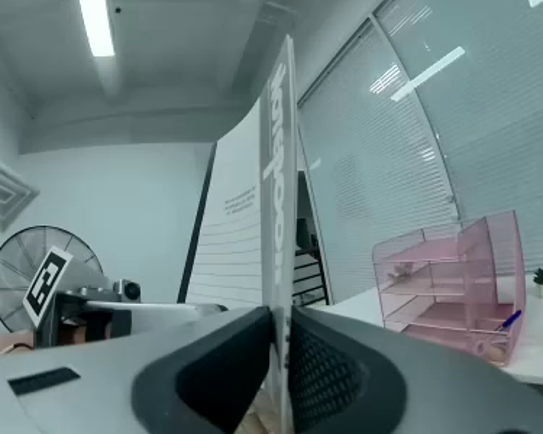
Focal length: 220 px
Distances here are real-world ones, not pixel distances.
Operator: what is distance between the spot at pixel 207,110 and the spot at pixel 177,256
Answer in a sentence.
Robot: It's about 1.84 m.
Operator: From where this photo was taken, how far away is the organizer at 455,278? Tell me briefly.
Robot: Roughly 0.36 m.
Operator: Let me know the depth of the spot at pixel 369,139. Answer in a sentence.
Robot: I'd estimate 1.20 m.
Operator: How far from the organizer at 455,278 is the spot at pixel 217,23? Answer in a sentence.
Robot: It comes to 2.74 m.
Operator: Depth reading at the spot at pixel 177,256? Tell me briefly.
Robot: Roughly 2.22 m.
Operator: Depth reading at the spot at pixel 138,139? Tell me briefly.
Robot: Looks like 2.27 m.
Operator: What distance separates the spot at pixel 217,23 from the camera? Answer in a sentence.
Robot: I'd say 1.77 m.
